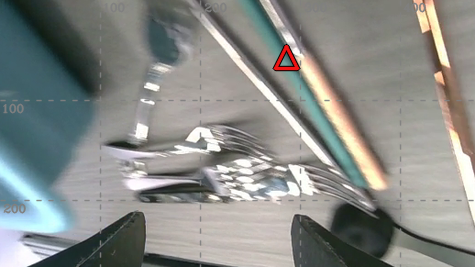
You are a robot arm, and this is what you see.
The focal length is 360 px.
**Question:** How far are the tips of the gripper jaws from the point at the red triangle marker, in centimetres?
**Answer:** 7.5 centimeters.

